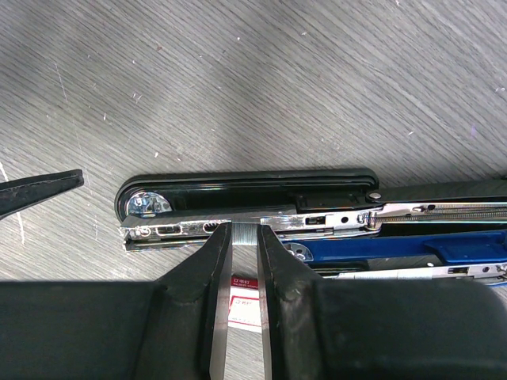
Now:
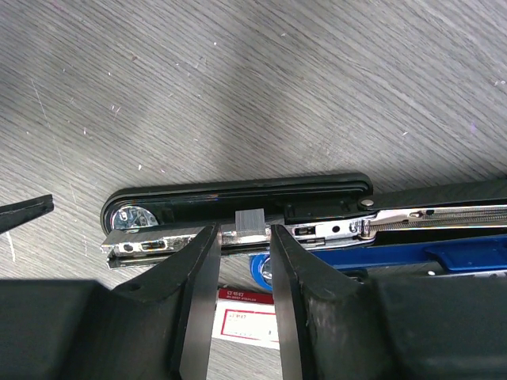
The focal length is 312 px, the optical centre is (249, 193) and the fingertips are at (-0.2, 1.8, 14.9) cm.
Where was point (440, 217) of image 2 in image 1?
[440, 212]
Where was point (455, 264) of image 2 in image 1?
[452, 256]
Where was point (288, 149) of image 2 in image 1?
[301, 143]
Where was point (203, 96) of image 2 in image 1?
[223, 89]
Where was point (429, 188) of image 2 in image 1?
[430, 185]
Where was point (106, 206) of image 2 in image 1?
[121, 191]
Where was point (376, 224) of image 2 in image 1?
[382, 216]
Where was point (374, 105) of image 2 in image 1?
[384, 105]
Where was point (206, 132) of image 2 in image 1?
[223, 123]
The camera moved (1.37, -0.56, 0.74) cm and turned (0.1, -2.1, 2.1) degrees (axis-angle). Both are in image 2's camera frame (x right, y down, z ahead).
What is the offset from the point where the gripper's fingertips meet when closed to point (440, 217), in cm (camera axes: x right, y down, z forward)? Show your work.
In image 1: (440, 212)
Lens distortion: small
Without the rotation = (440, 212) rotated by (-0.1, 2.1, -2.1) degrees = (457, 206)
Shift in x = 457 − 440 = 17 px
Pixels from centre = 457 − 249 = 208 px
Depth = (focal length × move right − pixels from centre × move ahead) / shift = (312 × 1.37 − 208 × 0.74) / 17 = (427.44 − 153.92) / 17 = 273.52 / 17 = 16.1 cm
Right of the camera = (x − centre x) × depth / focal length = (440 − 249) × 16.1 / 312 = 9.9 cm
Down from the camera = (y − centre y) × depth / focal length = (217 − 193) × 16.1 / 312 = 1.2 cm
From the fingertips = (right, down, depth) − fingertips = (9.9, 1.2, 16.1) − (-0.2, 1.8, 14.9) = (10.1, -0.6, 1.2) cm
Would closing now pinch that exact spot? no
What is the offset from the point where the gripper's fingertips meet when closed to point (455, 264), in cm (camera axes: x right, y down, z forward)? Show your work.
In image 1: (452, 256)
Lens distortion: small
Without the rotation = (452, 256) rotated by (-0.1, 2.1, -2.1) degrees = (471, 250)
Shift in x = 471 − 455 = 16 px
Pixels from centre = 471 − 249 = 222 px
Depth = (focal length × move right − pixels from centre × move ahead) / shift = (312 × 1.37 − 222 × 0.74) / 16 = (427.44 − 164.28) / 16 = 263.16 / 16 = 16.4 cm
Right of the camera ≈ 11.0 cm
Down from the camera ≈ 3.8 cm
From the fingertips = (right, down, depth) − fingertips = (11.0, 3.8, 16.4) − (-0.2, 1.8, 14.9) = (11.2, 2.0, 1.5) cm
Would closing now pinch that exact spot? no
